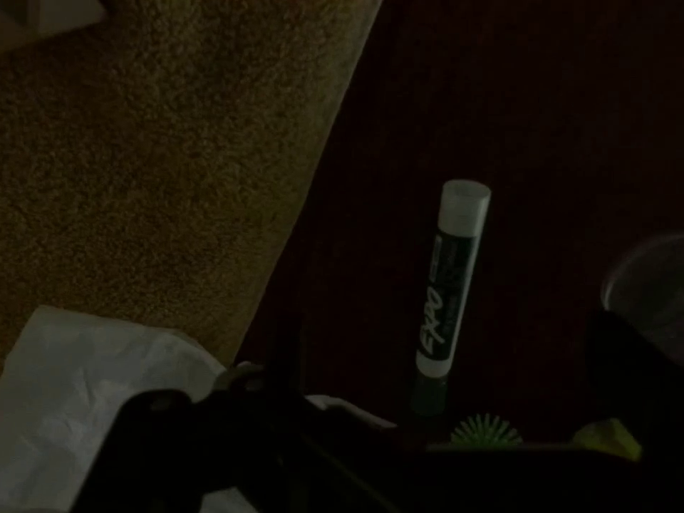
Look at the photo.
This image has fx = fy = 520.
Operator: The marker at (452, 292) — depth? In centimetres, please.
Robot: Looks like 21.4 cm.
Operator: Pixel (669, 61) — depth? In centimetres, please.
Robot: Looks like 18.8 cm.
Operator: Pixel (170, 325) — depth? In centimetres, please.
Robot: Looks like 22.2 cm.
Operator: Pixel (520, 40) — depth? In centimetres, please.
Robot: Looks like 18.1 cm.
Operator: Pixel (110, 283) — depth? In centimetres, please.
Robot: Looks like 21.1 cm.
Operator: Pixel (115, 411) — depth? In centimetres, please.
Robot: Looks like 21.1 cm.
